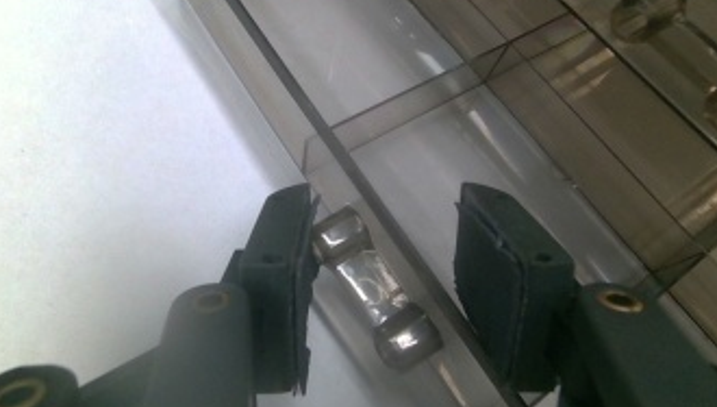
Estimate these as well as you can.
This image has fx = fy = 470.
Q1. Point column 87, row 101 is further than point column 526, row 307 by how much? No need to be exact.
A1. About 6 cm

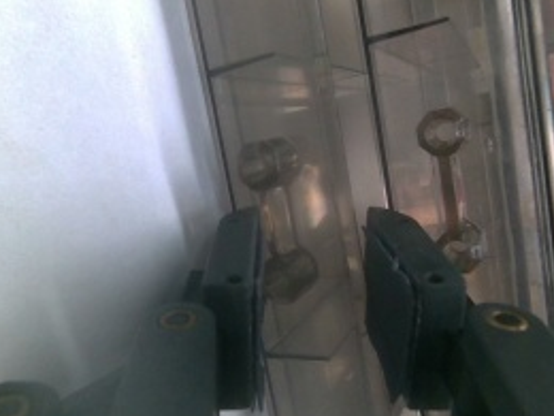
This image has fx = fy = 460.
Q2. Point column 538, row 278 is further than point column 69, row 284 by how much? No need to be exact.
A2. About 2 cm

